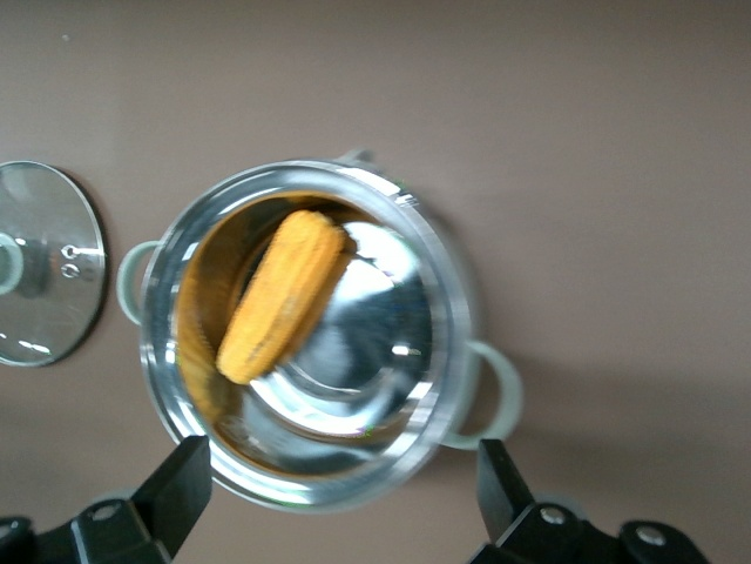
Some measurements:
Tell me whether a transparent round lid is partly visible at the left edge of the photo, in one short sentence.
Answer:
Yes, part of a transparent round lid is visible there.
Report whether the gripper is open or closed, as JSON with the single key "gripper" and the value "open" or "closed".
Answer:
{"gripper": "open"}
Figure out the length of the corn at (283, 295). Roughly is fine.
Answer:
That's around 0.15 m.
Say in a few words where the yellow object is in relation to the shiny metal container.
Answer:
Inside the metal container
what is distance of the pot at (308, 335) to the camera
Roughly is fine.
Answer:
I'd say 0.39 m.
